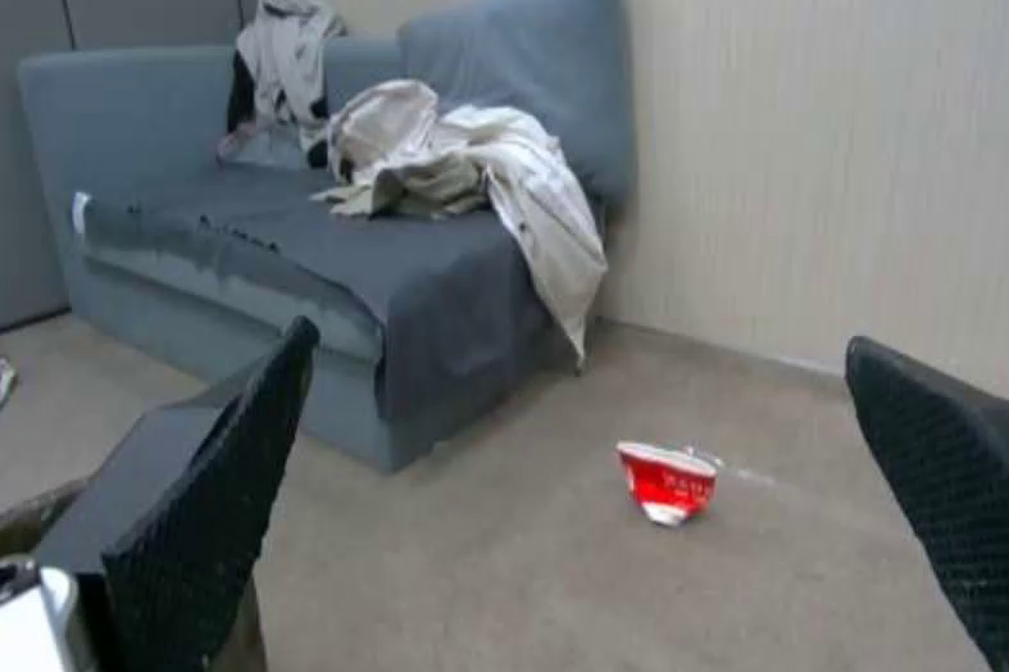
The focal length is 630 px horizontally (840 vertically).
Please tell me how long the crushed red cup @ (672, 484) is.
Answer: approx. 134mm
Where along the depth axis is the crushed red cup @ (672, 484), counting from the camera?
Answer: approx. 985mm
